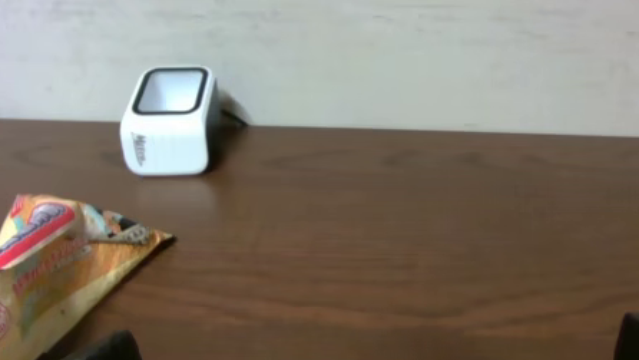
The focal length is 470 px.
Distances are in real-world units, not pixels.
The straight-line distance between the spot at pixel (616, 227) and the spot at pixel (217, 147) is 44 cm.
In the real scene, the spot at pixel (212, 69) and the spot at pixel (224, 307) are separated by 36 cm, point to point.
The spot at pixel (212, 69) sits 60 cm from the camera.
